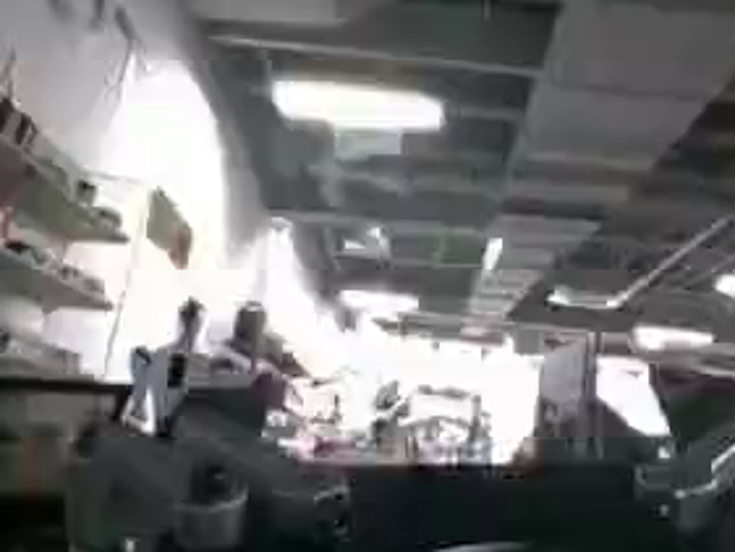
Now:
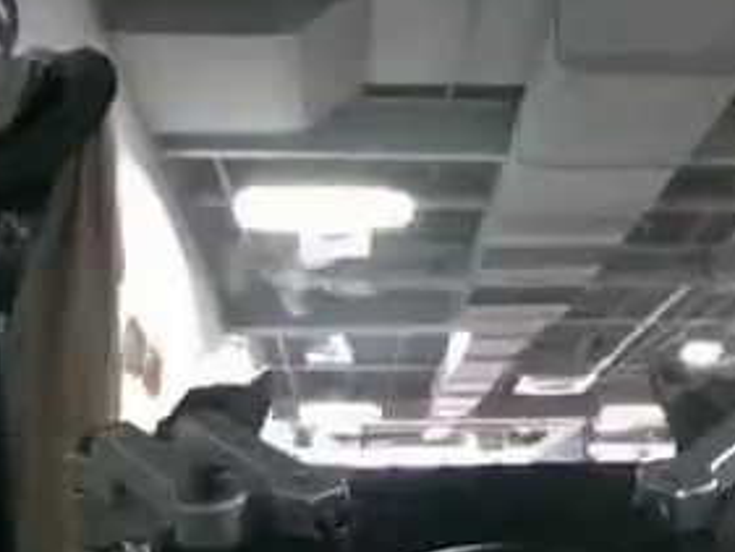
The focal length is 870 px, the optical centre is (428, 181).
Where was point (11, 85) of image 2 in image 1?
moved
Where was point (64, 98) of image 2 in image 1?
moved
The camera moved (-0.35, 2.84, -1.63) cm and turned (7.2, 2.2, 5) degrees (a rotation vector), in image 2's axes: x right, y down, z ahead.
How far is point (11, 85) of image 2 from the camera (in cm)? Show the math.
Match in image 1: it moved, so can't triangulate
Depth by eye ~ 31.9 cm
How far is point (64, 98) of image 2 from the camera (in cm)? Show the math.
Match in image 1: it moved, so can't triangulate
Depth by eye ~ 32.1 cm
